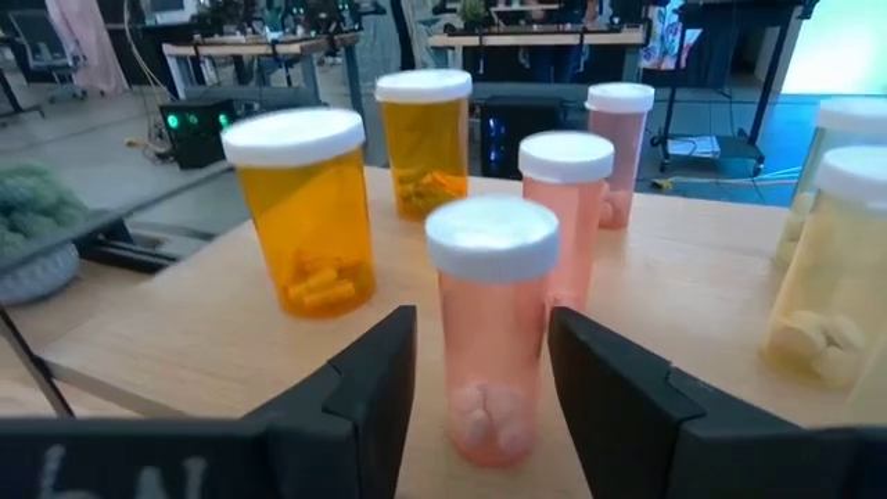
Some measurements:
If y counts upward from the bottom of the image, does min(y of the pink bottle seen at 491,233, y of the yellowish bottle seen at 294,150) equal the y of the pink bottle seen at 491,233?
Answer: yes
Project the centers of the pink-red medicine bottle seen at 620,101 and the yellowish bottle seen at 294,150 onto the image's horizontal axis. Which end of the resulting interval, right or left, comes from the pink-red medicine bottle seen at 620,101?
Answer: right
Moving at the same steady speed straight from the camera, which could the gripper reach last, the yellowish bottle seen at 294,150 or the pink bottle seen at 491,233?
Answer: the yellowish bottle
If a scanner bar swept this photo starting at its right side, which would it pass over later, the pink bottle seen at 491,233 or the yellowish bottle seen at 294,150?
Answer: the yellowish bottle
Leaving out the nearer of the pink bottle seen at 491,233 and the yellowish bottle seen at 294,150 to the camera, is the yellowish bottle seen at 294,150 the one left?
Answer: yes
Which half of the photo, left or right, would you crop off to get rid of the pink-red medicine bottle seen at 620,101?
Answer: right
